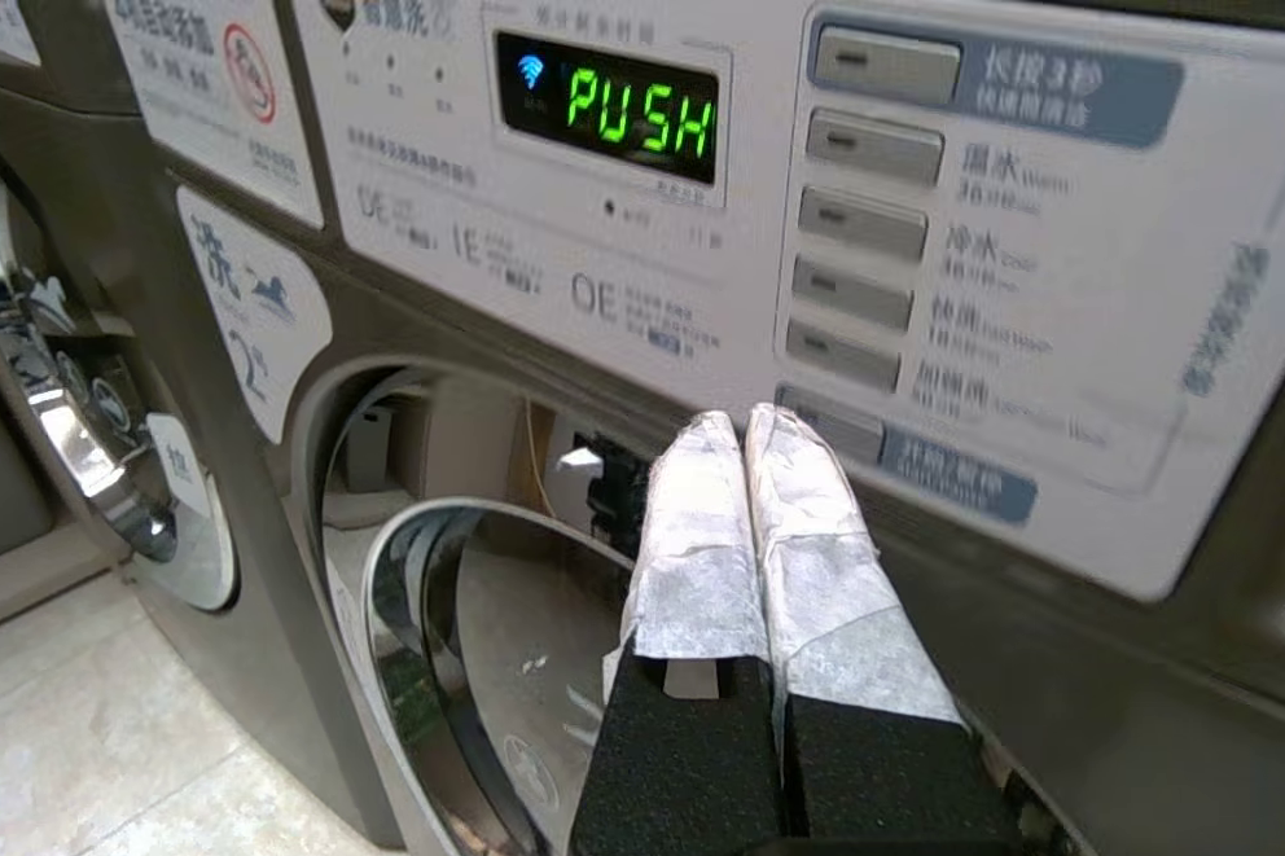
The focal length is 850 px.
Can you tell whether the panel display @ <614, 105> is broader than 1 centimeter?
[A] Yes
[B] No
A
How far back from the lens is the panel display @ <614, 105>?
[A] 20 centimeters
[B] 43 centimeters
A
